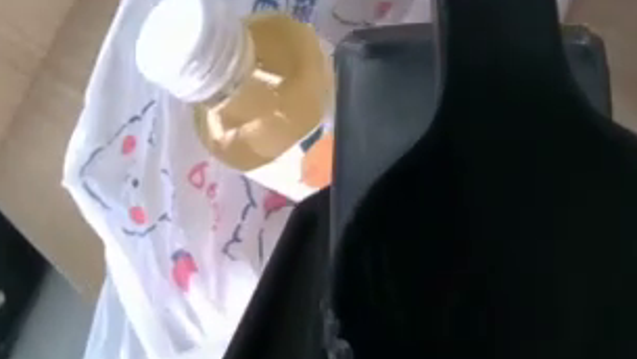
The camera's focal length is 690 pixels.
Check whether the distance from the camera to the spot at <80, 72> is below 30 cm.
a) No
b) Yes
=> a)
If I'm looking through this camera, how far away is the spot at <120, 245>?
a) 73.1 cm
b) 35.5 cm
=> b)
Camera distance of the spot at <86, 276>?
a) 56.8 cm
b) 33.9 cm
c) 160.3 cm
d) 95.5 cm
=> a)
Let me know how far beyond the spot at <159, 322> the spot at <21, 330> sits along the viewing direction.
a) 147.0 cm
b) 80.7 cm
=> a)
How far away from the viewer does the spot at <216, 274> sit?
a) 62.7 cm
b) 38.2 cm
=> b)
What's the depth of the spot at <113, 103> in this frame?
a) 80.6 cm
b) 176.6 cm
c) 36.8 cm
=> c)
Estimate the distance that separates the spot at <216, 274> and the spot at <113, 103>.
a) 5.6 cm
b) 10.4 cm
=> b)
